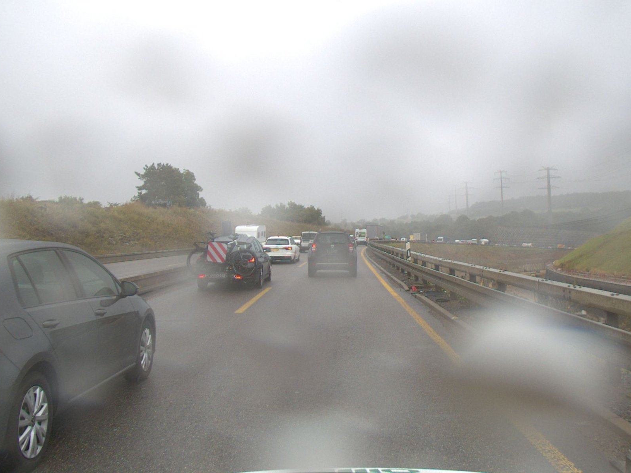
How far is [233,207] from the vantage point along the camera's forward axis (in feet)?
54.5

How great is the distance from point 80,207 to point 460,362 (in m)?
60.6

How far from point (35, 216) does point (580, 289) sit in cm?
4791

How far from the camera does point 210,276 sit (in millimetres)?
16401

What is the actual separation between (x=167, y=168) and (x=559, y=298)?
434 inches

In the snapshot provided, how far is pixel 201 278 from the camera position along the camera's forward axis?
1630cm

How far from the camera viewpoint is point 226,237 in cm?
1858

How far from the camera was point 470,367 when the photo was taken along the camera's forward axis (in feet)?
24.3

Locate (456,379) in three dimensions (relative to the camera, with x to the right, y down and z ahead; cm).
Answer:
(150, 145, 676)

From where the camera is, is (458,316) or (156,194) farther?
(156,194)

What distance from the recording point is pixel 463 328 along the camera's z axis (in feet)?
33.5

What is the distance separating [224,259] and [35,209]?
122 feet

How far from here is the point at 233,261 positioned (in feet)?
54.9

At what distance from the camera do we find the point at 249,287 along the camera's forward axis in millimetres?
16488

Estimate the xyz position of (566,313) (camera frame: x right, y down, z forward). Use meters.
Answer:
(2.67, 0.78, 6.70)

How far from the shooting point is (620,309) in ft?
19.2

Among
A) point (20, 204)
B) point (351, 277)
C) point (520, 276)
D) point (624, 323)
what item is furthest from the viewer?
point (20, 204)

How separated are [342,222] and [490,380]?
52.0 ft

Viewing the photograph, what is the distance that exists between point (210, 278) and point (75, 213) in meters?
43.6

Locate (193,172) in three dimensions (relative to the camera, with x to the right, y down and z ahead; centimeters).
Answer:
(-311, -155, 1628)

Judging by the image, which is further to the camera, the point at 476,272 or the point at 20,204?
the point at 20,204

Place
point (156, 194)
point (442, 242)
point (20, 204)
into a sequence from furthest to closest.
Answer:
point (20, 204)
point (442, 242)
point (156, 194)

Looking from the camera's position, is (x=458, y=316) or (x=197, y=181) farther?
(x=197, y=181)
